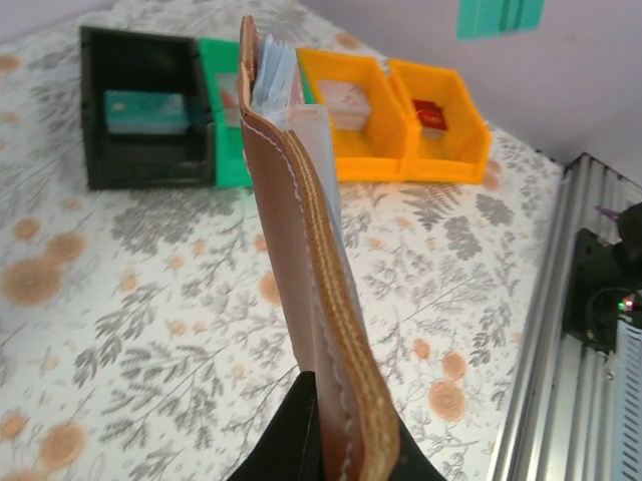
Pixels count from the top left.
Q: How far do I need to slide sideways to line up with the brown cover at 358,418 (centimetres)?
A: Right: 0.3 cm.
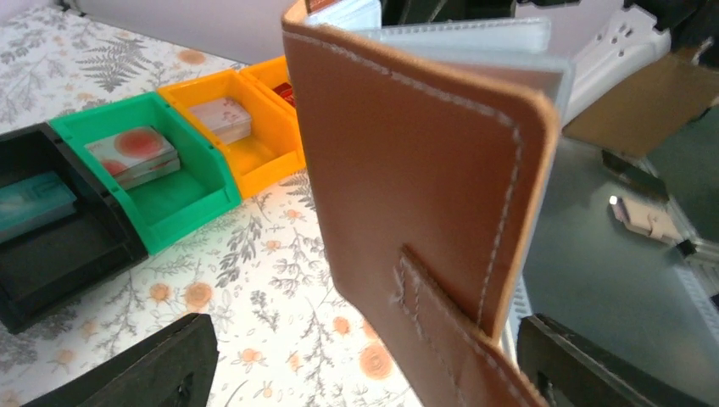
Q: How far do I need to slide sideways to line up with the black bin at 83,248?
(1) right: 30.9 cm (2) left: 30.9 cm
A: (2)
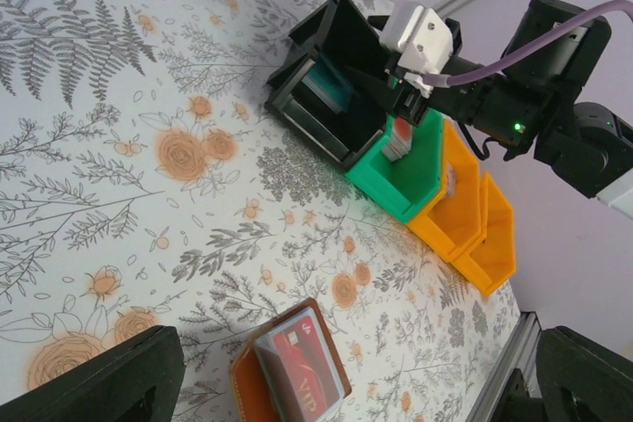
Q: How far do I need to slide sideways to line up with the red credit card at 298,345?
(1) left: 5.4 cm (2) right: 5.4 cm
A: (1)
